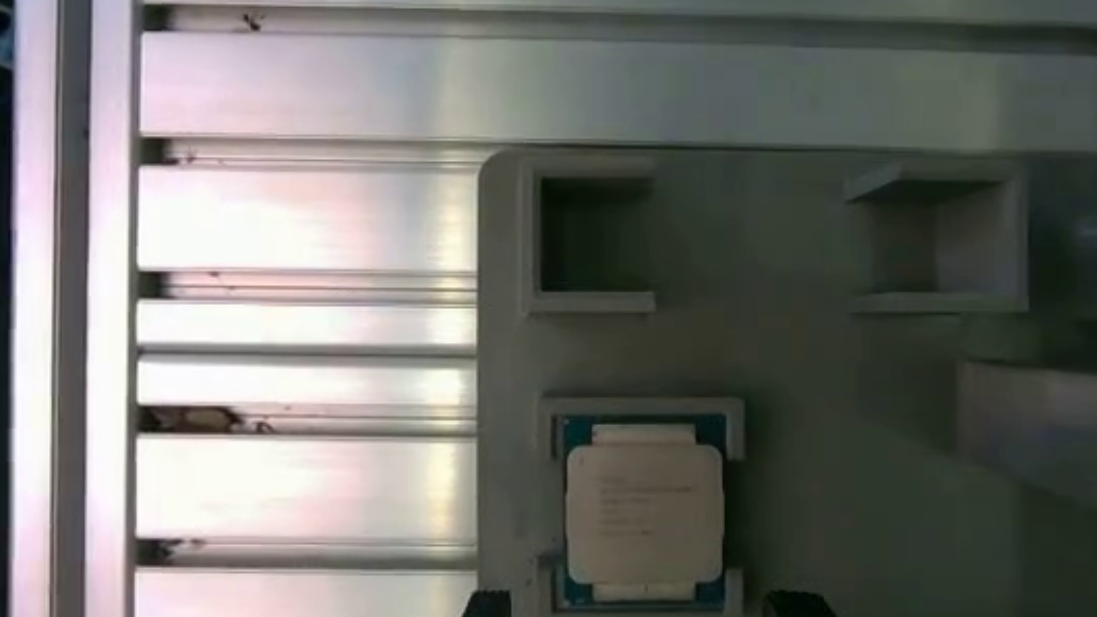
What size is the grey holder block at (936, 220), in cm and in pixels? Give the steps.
Real span ≈ 3.8 cm
Edge pixels: (936, 160), (936, 311)
Span in the image = 311 - 160 = 151 px
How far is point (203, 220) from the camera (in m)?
0.242
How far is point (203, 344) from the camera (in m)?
0.243
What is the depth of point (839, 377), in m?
0.240
